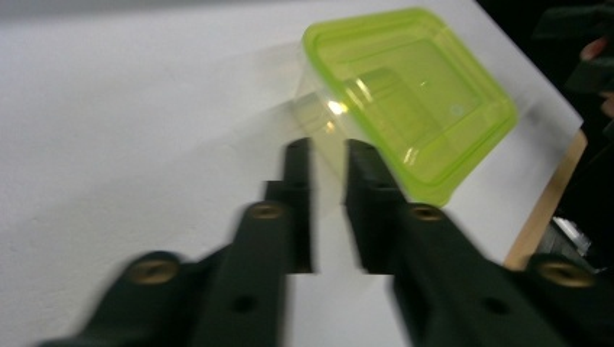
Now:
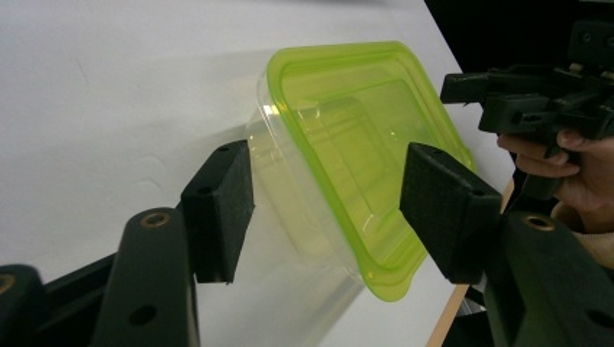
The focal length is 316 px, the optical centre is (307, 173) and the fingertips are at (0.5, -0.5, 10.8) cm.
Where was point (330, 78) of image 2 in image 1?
[357, 46]
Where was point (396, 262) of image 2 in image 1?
[437, 179]
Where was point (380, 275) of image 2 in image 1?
[424, 190]
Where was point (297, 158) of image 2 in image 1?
[343, 113]
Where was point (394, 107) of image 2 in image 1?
[421, 65]
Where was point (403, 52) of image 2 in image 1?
[425, 16]
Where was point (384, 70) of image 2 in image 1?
[406, 34]
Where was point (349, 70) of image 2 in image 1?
[373, 38]
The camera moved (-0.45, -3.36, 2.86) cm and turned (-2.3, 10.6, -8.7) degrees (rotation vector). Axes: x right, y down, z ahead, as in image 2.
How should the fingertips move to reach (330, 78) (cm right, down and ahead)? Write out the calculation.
Match in image 1: (357, 46)
Lens distortion: small
Without the rotation = (357, 46) rotated by (2.3, -10.6, 8.7) degrees = (318, 38)
Parallax in y = 38 - 78 = -40 px
Pixels from centre = 38 - 173 = -135 px
Depth = (focal length · move down - pixels from centre · move ahead) / parallax = (316 · (-3.36) - (-135) · 2.86) / (-40) = (-1061.76 - (-386.1)) / (-40) = -675.66 / (-40) = 16.9 cm
Right of the camera = (x - centre x) · depth / focal length = (330 - 307) · 16.9 / 316 = 1.2 cm
Down from the camera = (y - centre y) · depth / focal length = (78 - 173) · 16.9 / 316 = -5.1 cm
Offset = (right, down, depth) - fingertips = (1.2, -5.1, 16.9) - (0.5, -0.5, 10.8) = (0.7, -4.6, 6.1) cm
Would the fingertips close on that exact spot? no
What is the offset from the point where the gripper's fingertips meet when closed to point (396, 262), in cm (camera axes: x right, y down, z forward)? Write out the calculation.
Match in image 1: (437, 179)
Lens distortion: small
Without the rotation = (437, 179) rotated by (2.3, -10.6, 8.7) degrees = (372, 181)
Parallax in y = 181 - 262 = -81 px
Pixels from centre = 181 - 173 = 8 px
Depth = (focal length · move down - pixels from centre · move ahead) / parallax = (316 · (-3.36) - 8 · 2.86) / (-81) = (-1061.76 - 22.88) / (-81) = -1084.64 / (-81) = 13.4 cm
Right of the camera = (x - centre x) · depth / focal length = (396 - 307) · 13.4 / 316 = 3.8 cm
Down from the camera = (y - centre y) · depth / focal length = (262 - 173) · 13.4 / 316 = 3.8 cm
Offset = (right, down, depth) - fingertips = (3.8, 3.8, 13.4) - (0.5, -0.5, 10.8) = (3.3, 4.3, 2.6) cm
Would the fingertips close on that exact spot? no
